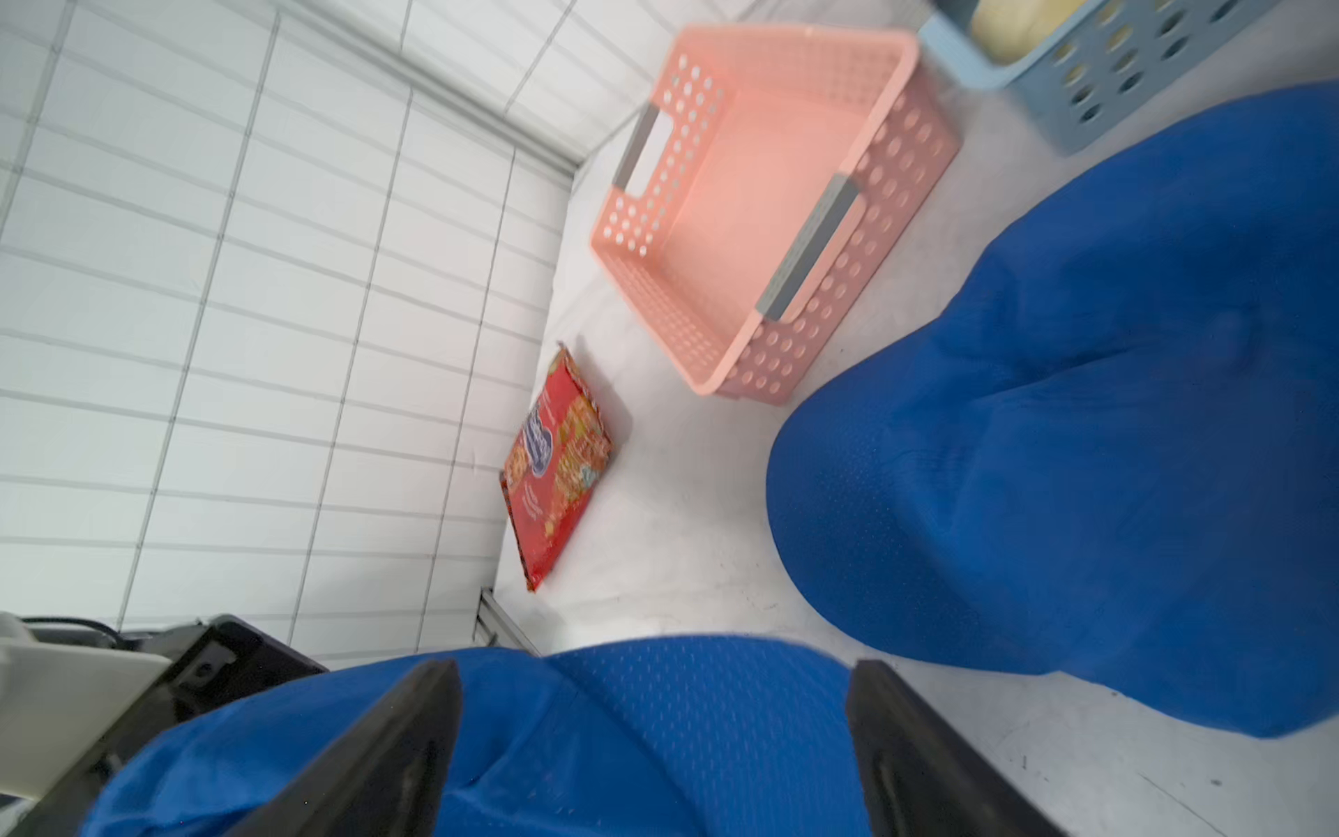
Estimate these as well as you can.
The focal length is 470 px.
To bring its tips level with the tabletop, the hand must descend 9 inches.
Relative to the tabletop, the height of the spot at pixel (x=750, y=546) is 0 inches.
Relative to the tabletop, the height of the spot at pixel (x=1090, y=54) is 2 inches.
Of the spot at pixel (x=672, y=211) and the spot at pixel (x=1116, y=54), the spot at pixel (x=1116, y=54) is higher.
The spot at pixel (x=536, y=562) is 1 inch above the tabletop.
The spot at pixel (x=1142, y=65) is 1 inch above the tabletop.
